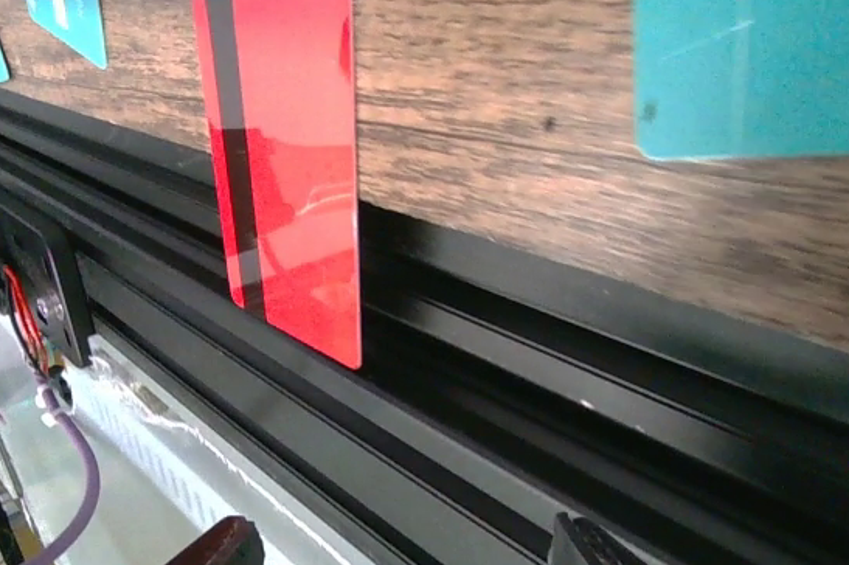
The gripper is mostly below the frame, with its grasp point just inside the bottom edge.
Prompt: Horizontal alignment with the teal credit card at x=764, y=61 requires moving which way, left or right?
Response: The answer is right.

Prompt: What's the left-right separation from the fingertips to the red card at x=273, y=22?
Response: Something like 28 millimeters left.

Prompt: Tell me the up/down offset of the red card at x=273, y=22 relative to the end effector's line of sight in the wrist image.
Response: Jog 78 millimeters up.

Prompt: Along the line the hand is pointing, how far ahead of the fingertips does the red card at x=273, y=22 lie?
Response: 66 millimeters or so.

